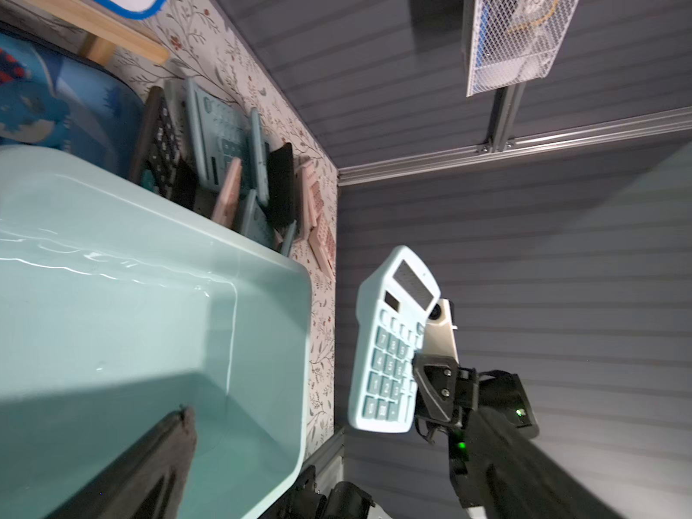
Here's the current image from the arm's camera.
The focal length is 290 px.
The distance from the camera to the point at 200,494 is 25.8 cm.
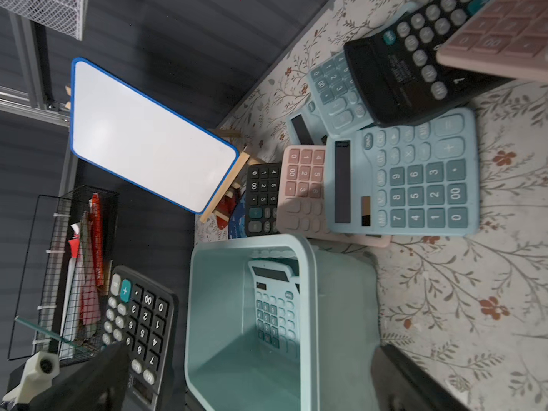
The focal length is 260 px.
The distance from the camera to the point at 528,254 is 23.9 cm.
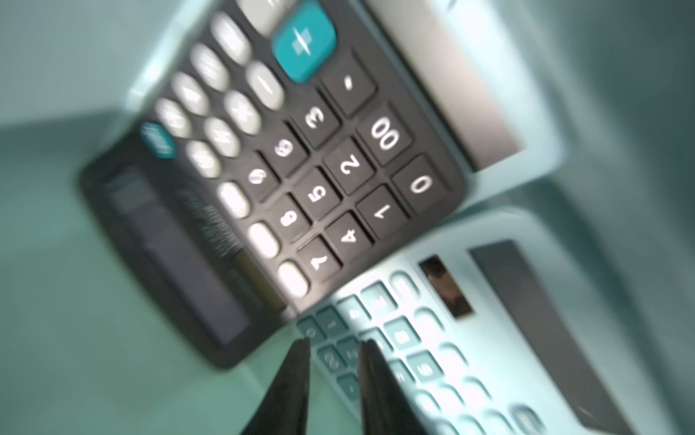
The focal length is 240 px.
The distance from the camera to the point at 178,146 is 11.6 cm.
